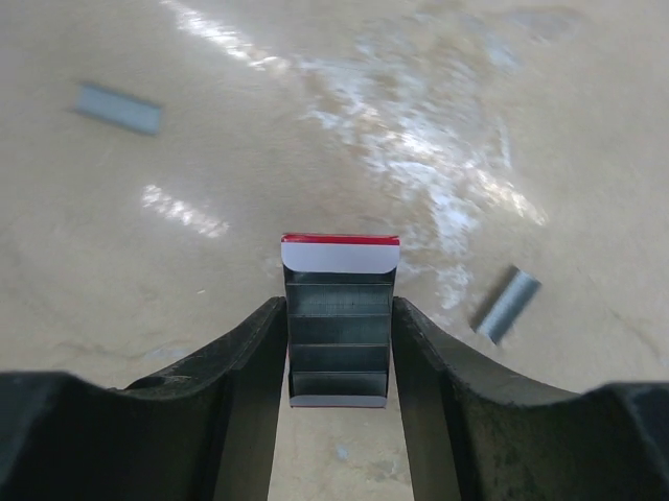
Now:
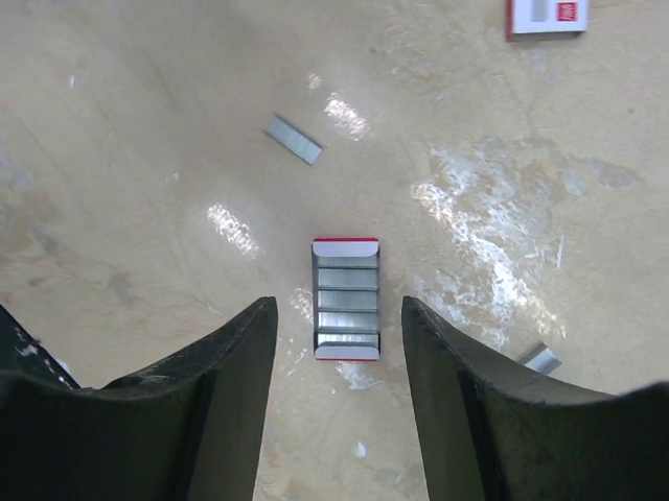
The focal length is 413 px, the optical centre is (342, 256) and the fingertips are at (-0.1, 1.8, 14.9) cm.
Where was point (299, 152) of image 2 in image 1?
[132, 123]
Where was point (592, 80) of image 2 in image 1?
out of view
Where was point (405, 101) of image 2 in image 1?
[241, 7]
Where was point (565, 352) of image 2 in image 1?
[544, 268]
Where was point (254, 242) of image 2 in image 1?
[122, 258]
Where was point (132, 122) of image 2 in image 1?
out of view
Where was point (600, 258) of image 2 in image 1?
[557, 139]
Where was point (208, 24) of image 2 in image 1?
out of view
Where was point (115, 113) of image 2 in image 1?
out of view
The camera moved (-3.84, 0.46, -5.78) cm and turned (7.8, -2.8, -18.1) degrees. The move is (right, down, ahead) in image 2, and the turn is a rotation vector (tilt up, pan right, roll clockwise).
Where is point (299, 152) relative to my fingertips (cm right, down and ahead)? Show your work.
Same point in image 1: (132, 123)
Lens distortion: small
Corrected for the turn = (132, 123) rotated by (-7.8, 2.8, 18.1) degrees = (204, 133)
Parallax in x = 204 - 299 = -95 px
Pixels from centre = 204 - 342 = -138 px
Depth = (focal length * move right - pixels from centre * move ahead) / parallax = (413 * (-3.84) - (-138) * (-5.78)) / (-95) = (-1585.92 - 797.64) / (-95) = -2383.56 / (-95) = 25.1 cm
Right of the camera = (x - centre x) * depth / focal length = (299 - 342) * 25.1 / 413 = -2.6 cm
Down from the camera = (y - centre y) * depth / focal length = (152 - 256) * 25.1 / 413 = -6.3 cm
Offset = (right, down, depth) - fingertips = (-2.6, -6.3, 25.1) - (-0.1, 1.8, 14.9) = (-2.5, -8.1, 10.2) cm
Would the fingertips close on that exact spot? no
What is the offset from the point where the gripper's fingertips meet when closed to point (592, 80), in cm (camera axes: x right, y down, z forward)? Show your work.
Same point in image 1: out of view, so can't triangulate
Depth ≈ 22.9 cm
Right of the camera ≈ 14.1 cm
Down from the camera ≈ -9.9 cm
Offset = (right, down, depth) - fingertips = (14.1, -9.9, 22.9) - (-0.1, 1.8, 14.9) = (14.2, -11.7, 8.0) cm
Would the fingertips close on that exact spot? no
